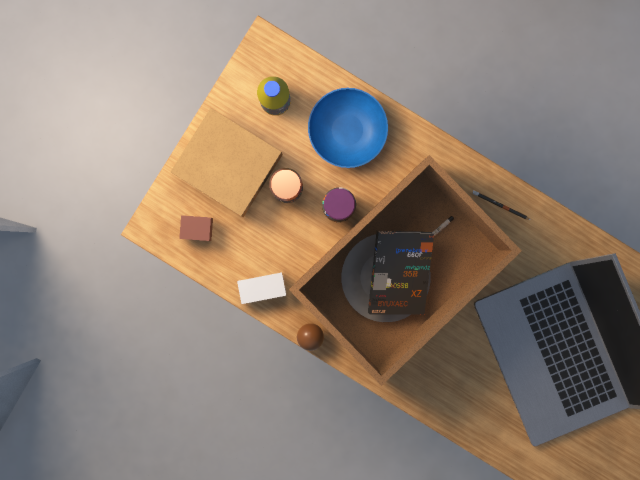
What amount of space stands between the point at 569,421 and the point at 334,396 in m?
1.04

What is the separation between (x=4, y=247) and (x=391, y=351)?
140.9cm

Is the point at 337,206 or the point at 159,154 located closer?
the point at 337,206

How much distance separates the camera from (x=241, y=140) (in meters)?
2.42

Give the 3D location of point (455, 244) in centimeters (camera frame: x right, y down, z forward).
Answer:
(28.3, 0.9, 248.9)

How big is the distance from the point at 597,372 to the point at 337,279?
57.4 centimetres

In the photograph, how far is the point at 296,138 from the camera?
249.3cm

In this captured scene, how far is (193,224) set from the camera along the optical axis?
2439 mm

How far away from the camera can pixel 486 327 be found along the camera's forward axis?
2479 millimetres

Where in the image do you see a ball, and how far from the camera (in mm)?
(310, 337), 2433 mm

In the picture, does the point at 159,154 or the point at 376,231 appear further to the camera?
the point at 159,154

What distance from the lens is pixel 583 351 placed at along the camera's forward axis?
2478 mm

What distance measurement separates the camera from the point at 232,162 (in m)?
2.42

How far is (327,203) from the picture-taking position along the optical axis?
7.735 ft

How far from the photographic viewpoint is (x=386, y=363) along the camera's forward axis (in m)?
2.42

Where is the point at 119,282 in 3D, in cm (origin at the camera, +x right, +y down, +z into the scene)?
(-57.3, 12.1, 340.2)

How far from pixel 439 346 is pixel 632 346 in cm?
39.2
